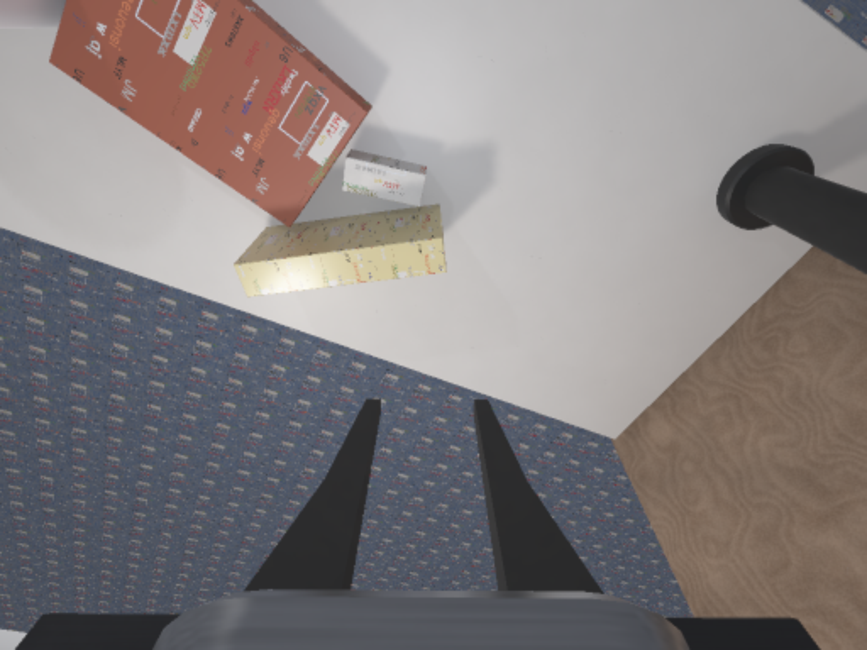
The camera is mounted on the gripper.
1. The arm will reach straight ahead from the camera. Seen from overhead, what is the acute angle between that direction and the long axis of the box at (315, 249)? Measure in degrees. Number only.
84
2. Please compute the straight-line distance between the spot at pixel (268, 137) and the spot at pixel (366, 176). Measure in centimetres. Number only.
9.6
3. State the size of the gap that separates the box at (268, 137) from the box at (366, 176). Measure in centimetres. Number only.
0.6
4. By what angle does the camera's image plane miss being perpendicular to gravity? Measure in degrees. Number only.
34
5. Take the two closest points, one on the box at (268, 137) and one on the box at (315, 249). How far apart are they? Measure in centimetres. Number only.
0.9
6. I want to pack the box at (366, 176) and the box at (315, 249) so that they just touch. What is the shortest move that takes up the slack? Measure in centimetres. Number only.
1.1
